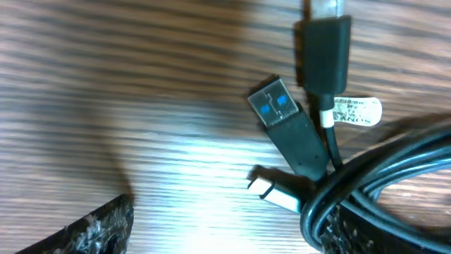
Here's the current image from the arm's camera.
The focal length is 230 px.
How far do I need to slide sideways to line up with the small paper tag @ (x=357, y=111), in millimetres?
Looks like 49 millimetres right.
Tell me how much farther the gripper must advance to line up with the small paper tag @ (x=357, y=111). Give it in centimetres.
Approximately 0.6 centimetres.
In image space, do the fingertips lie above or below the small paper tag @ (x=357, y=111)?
In the camera image, the fingertips are below the small paper tag @ (x=357, y=111).
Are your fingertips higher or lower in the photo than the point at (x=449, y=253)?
In the photo, the fingertips appear higher than the point at (x=449, y=253).
